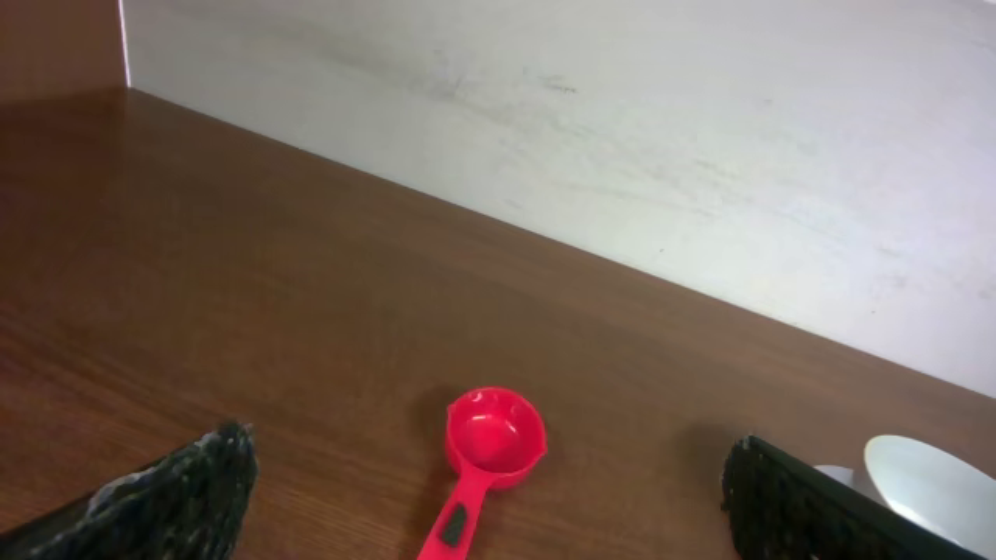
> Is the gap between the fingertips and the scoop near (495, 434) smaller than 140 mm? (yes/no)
No.
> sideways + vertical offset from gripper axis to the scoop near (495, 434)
Left: 2 mm and down: 150 mm.
